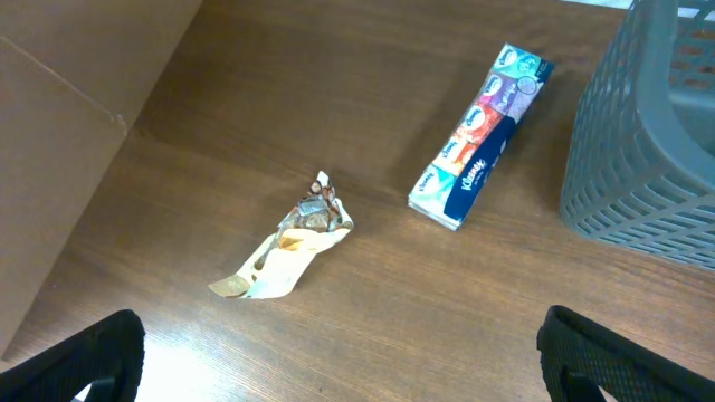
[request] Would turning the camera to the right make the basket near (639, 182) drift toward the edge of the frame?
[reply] no
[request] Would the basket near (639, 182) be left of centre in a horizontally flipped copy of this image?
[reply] yes
